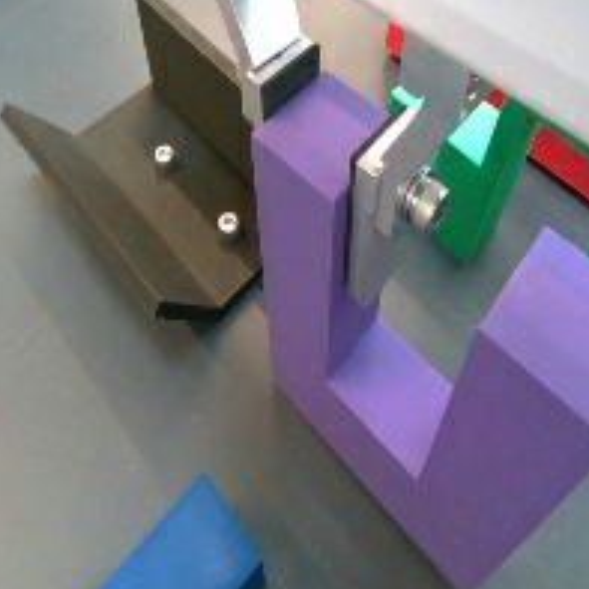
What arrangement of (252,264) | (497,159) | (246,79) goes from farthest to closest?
1. (252,264)
2. (497,159)
3. (246,79)

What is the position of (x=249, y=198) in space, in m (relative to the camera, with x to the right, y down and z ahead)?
(-0.023, -0.037, 0.242)

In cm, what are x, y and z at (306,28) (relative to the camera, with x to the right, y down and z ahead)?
(0.8, -13.3, 31.8)

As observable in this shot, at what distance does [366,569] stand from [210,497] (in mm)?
64

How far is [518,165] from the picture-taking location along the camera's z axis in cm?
21.1

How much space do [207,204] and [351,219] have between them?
129mm

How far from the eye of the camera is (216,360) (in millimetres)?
208

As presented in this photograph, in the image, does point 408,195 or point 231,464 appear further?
point 231,464

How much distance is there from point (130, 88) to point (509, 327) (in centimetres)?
25.8

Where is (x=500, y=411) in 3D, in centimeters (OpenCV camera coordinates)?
(4.8, 2.0, 10.6)

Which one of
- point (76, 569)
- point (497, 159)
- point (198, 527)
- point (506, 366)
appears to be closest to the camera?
point (506, 366)

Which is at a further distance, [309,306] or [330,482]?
[330,482]

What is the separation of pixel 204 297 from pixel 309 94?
9.6cm

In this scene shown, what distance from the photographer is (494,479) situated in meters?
0.118

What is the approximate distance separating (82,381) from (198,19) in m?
0.205

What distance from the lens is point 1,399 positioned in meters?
0.198

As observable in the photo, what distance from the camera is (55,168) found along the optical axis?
20.5 centimetres

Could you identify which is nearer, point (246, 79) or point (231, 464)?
point (246, 79)

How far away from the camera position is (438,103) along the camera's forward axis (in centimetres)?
10.1

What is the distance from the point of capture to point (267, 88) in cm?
12.8

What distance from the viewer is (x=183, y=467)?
0.187 meters

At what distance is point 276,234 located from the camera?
0.475 ft

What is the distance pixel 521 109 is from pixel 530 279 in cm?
10.0
